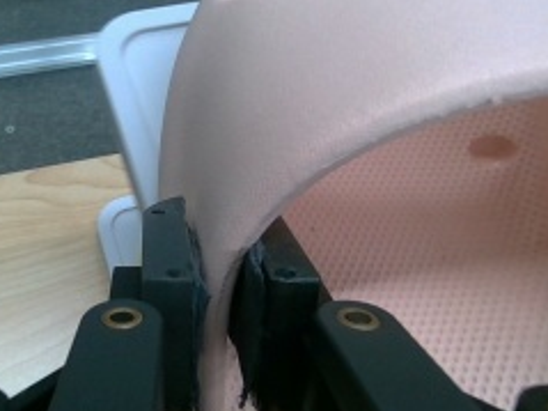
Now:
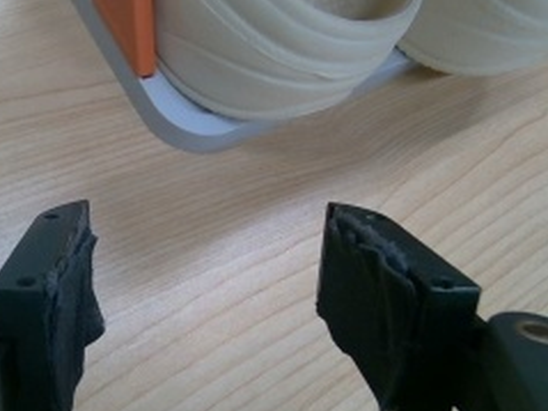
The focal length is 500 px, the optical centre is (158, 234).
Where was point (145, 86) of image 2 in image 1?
out of view
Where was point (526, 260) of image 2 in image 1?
out of view
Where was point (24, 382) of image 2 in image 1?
on the gripper
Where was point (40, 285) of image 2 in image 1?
on the gripper
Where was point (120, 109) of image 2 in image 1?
out of view
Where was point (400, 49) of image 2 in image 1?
out of view
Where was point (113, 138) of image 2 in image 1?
out of view
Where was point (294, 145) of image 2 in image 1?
out of view
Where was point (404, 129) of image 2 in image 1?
out of view
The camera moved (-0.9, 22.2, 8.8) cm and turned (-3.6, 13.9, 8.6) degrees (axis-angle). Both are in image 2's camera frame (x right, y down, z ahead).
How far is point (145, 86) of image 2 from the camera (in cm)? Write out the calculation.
In image 1: out of view, so can't triangulate
Depth by eye ≈ 17.8 cm
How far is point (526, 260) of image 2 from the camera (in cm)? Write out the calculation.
In image 1: out of view, so can't triangulate
Depth by eye ≈ 21.7 cm
